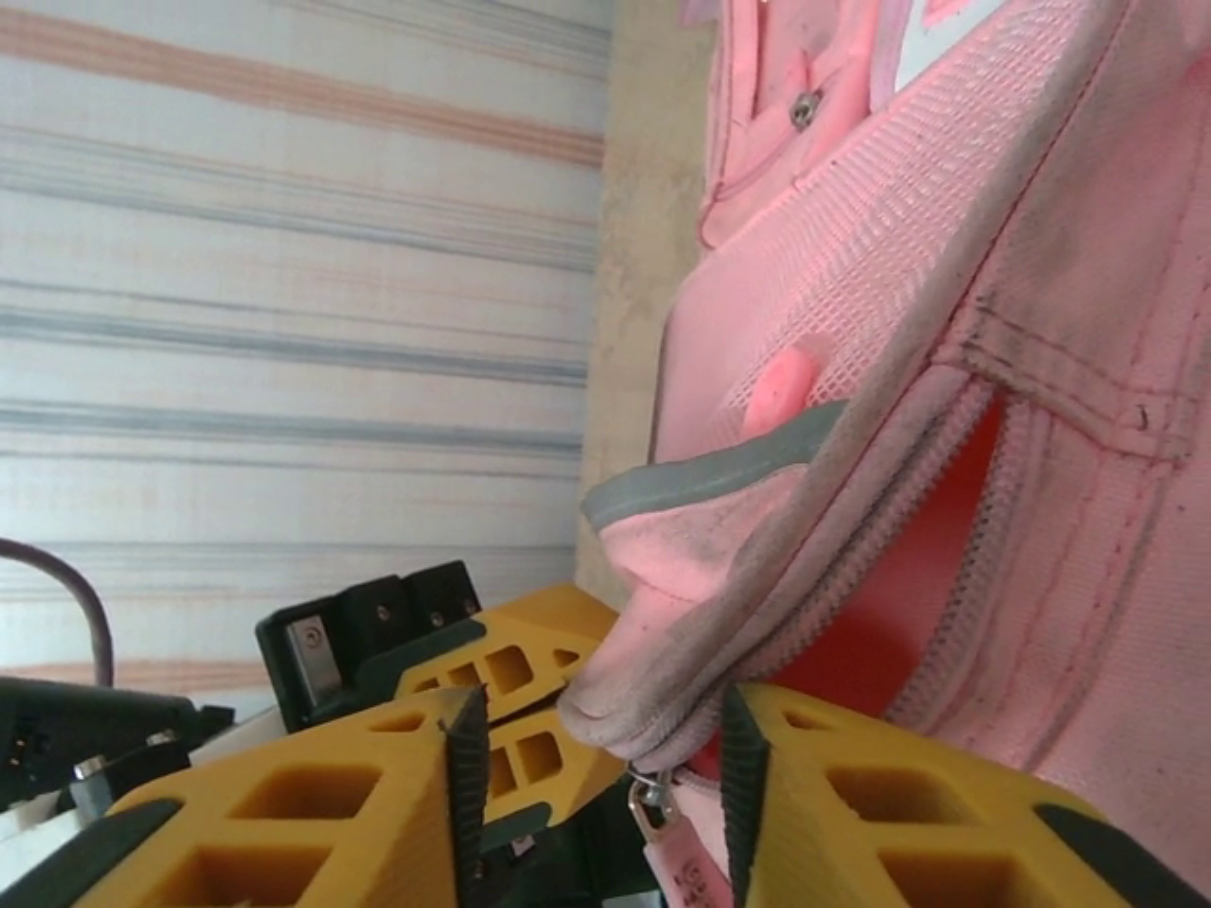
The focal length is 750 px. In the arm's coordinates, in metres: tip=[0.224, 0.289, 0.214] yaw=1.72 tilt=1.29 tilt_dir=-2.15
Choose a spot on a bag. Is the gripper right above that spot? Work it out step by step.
Bag: at (981, 604)
Spot straight below the gripper: (955, 700)
Offset right in the picture ≈ 0.010 m
Offset up in the picture ≈ 0.014 m
Picture right, in the arm's axes = (cos(yaw), sin(yaw)) = (cos(1.72), sin(1.72)) = (-0.149, 0.989)
Picture up, in the arm's axes = (-sin(yaw), cos(yaw)) = (-0.989, -0.149)
Move = offset right × picture right + offset up × picture up = 0.010 × (-0.149, 0.989) + 0.014 × (-0.989, -0.149) = (-0.015, 0.008) m
Goal = tip + move = (0.224, 0.289) + (-0.015, 0.008) = (0.209, 0.297) m
Length of the move = √((-0.015)² + 0.008²) = 0.017 m
Lined up (within 0.02 m)? 0.017 < 0.02, so yes
